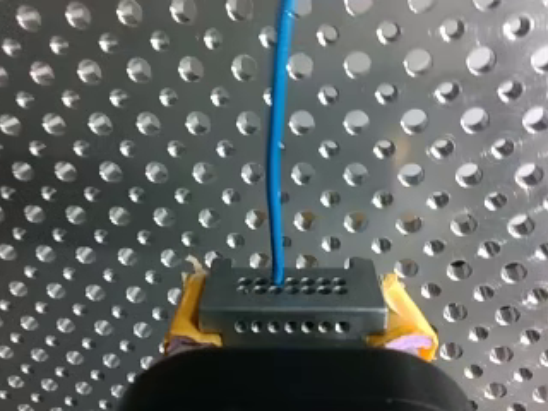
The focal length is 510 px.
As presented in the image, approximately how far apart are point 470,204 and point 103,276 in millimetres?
161

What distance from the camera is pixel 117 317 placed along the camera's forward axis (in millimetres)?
246

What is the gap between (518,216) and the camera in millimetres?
190

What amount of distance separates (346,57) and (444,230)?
75mm

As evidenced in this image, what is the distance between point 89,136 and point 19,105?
3.0 cm

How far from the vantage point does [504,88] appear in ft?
0.57

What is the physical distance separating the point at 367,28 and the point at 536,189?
0.08 m

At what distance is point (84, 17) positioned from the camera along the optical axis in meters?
0.19

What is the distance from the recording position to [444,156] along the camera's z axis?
0.607 ft

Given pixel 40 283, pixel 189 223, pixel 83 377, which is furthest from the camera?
pixel 83 377

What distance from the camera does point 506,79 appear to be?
171 millimetres

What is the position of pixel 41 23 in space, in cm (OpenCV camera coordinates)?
(-8.5, -6.7, 19.4)

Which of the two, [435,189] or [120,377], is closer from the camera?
[435,189]

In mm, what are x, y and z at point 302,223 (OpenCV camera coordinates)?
(11, 7, 208)

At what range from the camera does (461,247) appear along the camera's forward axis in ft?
0.65

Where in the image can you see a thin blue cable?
[278, 161]

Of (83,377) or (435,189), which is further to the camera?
(83,377)

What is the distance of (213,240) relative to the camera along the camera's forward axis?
0.715ft
